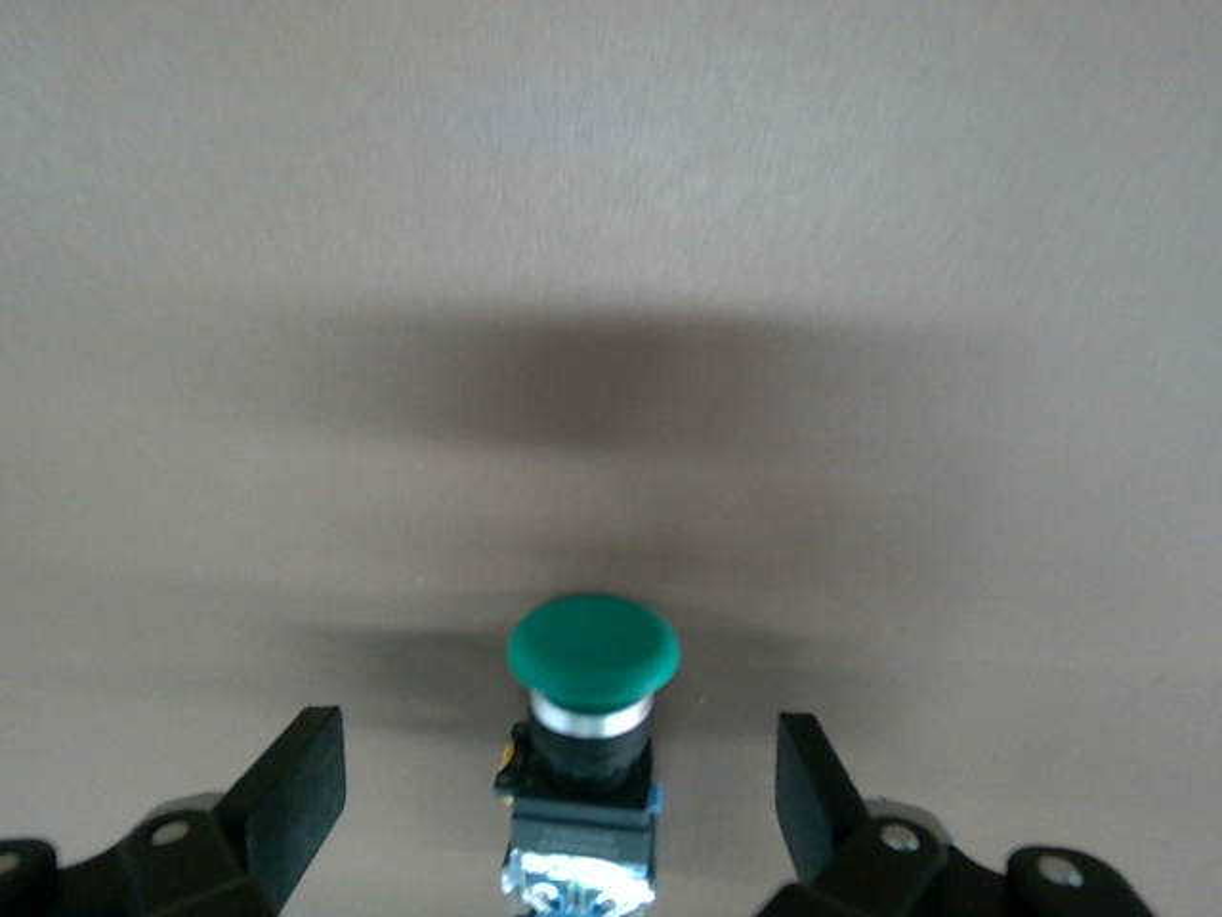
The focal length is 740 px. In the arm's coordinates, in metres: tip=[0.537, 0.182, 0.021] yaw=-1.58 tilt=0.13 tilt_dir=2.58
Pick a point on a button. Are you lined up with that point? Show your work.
Button: pixel (592, 658)
Going straight down, the gripper lands at: (567, 730)
Error right in the image: about 0.006 m
Error up in the image: about 0.017 m
Image right, in the arm's axes = (cos(yaw), sin(yaw)) = (cos(-1.58), sin(-1.58)) = (-0.009, -1.000)
Image up, in the arm's axes = (-sin(yaw), cos(yaw)) = (1.000, -0.009)
Move = error right * image right + error up * image up = 0.006 * (-0.009, -1.000) + 0.017 * (1.000, -0.009) = (0.017, -0.006) m
Target = tip + move = (0.537, 0.182) + (0.017, -0.006) = (0.554, 0.176) m
Length of the move = sqrt(0.017^2 + (-0.006)^2) = 0.018 m
Lined up (within 0.02 m)? 0.018 < 0.02, so yes
